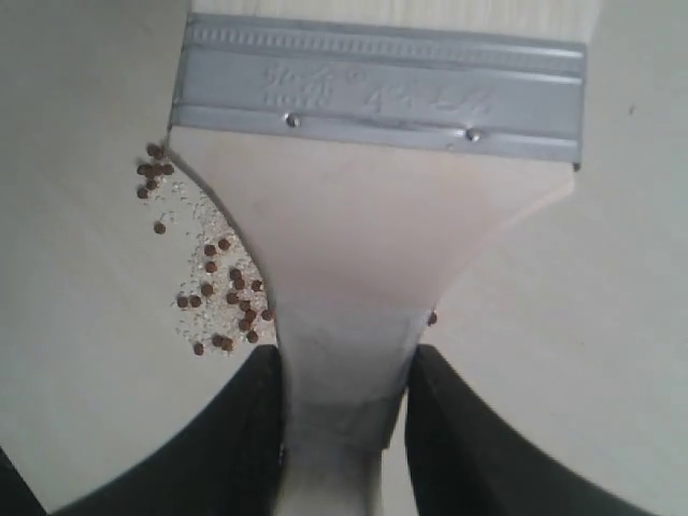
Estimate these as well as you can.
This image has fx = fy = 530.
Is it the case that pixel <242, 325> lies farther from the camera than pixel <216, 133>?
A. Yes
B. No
A
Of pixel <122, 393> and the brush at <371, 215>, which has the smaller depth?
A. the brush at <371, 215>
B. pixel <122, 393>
A
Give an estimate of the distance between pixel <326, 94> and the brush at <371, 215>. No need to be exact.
23mm
